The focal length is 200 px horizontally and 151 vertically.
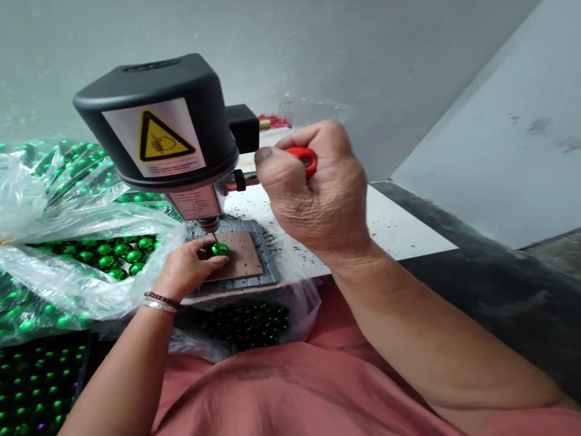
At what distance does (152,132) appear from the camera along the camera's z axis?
8.0 centimetres

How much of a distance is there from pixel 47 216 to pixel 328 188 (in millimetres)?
447

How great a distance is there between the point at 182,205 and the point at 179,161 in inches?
3.09

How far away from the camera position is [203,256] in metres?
0.303

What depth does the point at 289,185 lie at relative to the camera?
4.53 inches

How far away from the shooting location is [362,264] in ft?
0.511

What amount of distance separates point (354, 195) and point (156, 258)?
12.12 inches

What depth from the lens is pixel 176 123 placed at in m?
0.090

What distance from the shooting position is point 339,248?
148 mm

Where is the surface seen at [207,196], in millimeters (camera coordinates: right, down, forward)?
(-71, -26, 163)

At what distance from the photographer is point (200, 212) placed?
17.9 cm

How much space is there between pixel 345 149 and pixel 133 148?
0.117 metres

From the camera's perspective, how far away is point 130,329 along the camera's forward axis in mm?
174

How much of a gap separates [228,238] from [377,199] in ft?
1.168

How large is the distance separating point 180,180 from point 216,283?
26.2 centimetres

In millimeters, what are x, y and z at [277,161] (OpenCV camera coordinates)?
(-7, -41, 112)

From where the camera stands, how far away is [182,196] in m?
0.150

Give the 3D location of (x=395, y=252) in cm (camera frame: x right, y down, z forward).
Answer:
(17.5, 8.0, 43.1)
